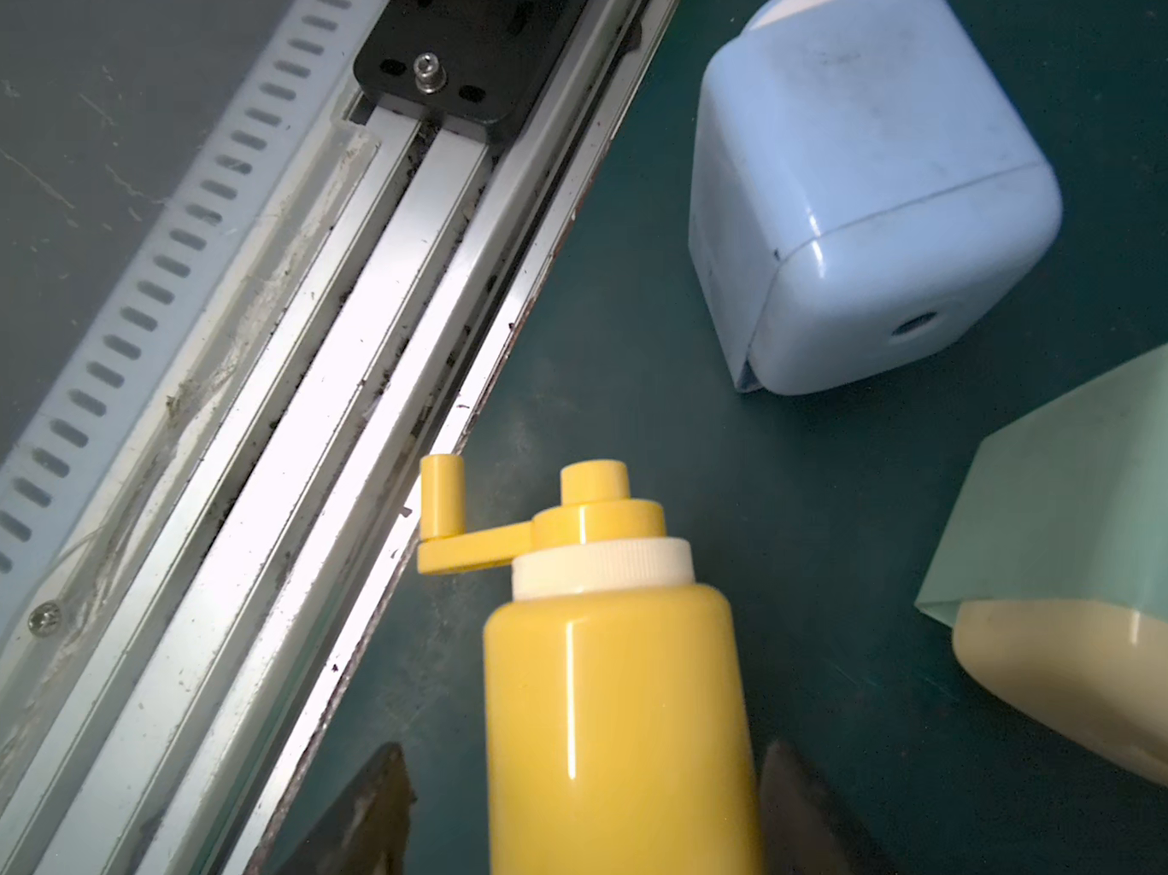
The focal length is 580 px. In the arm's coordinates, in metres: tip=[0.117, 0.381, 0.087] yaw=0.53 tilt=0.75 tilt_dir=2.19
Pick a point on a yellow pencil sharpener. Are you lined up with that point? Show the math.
Yellow pencil sharpener: at (619, 843)
Where the gripper would land if lowered vertically: (574, 777)
Offset right in the image ≈ 0.007 m
Offset up in the image ≈ -0.006 m
Image right, in the arm's axes = (cos(yaw), sin(yaw)) = (cos(0.53), sin(0.53)) = (0.863, 0.506)
Image up, in the arm's axes = (-sin(yaw), cos(yaw)) = (-0.506, 0.863)
Move = offset right × image right + offset up × image up = 0.007 × (0.863, 0.506) + (-0.006) × (-0.506, 0.863) = (0.009, -0.002) m
New position = tip + move = (0.117, 0.381) + (0.009, -0.002) = (0.126, 0.379) m
Length of the move = √(0.009² + (-0.002)²) = 0.009 m
Lined up (within 0.02 m)? 0.009 < 0.02, so yes
